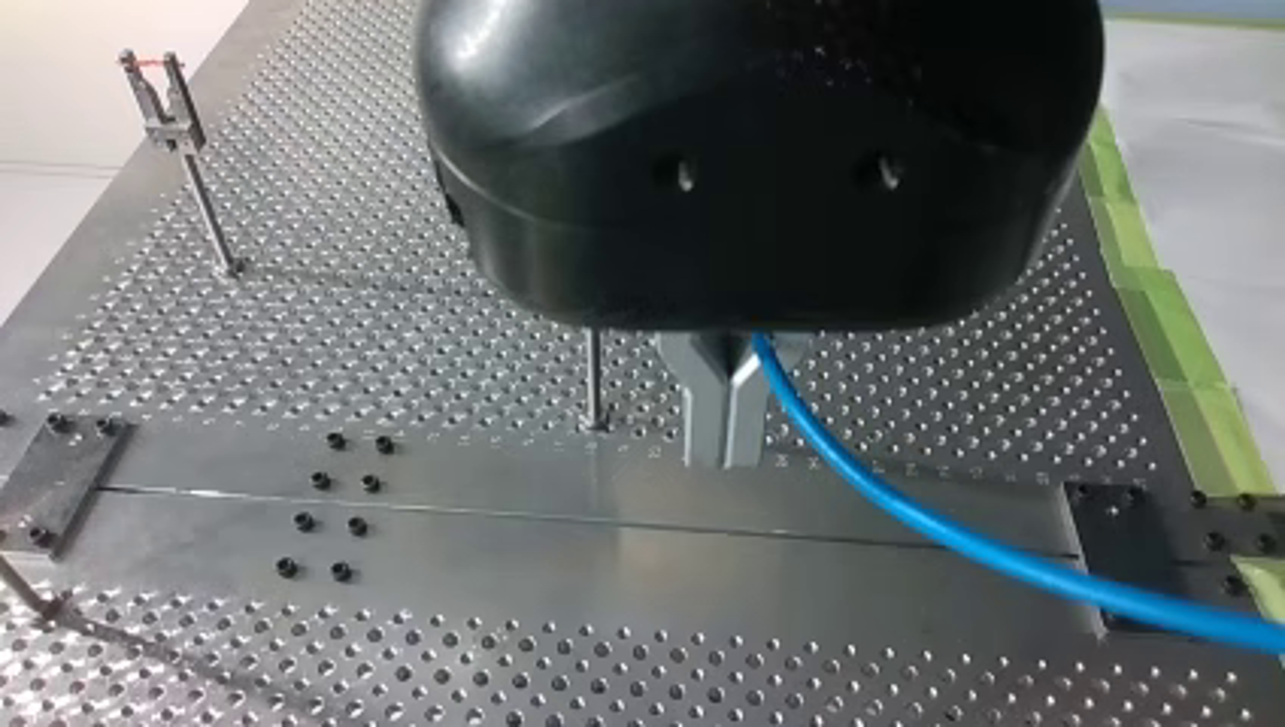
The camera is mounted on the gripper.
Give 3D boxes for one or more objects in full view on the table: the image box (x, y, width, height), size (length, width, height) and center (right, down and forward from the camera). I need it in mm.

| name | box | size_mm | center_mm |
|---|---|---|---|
| metal post | [582, 327, 24, 103] | [19, 13, 65] | [-28, 12, 570] |

